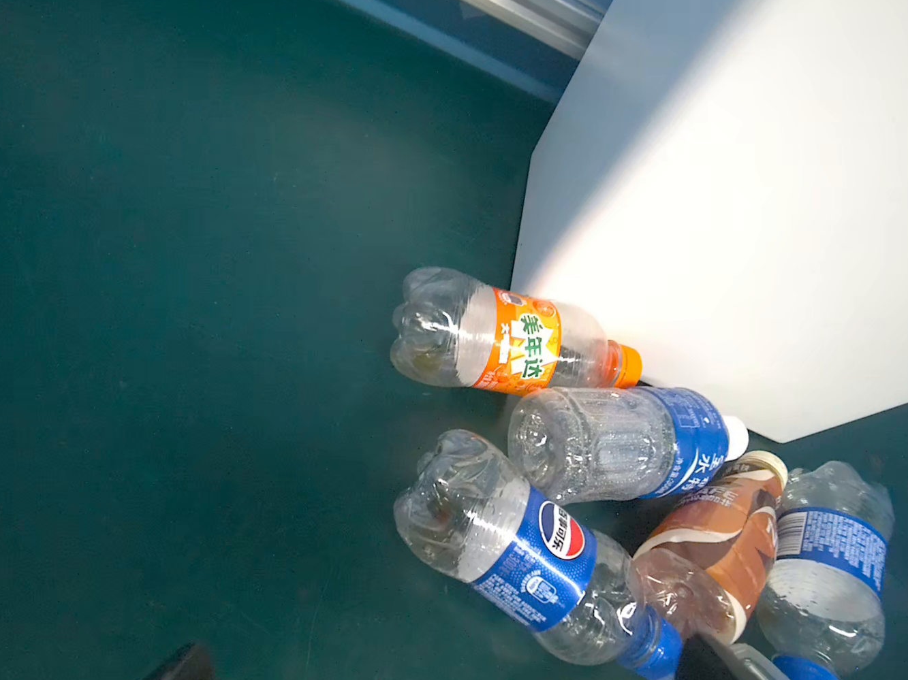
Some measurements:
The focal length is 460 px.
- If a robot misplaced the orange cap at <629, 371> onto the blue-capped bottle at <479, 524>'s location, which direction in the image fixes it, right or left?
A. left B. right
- B
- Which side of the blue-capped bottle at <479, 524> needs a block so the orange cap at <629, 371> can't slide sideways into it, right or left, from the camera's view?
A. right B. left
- A
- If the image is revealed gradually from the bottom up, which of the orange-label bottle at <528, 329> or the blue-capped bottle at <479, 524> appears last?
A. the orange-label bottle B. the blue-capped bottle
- A
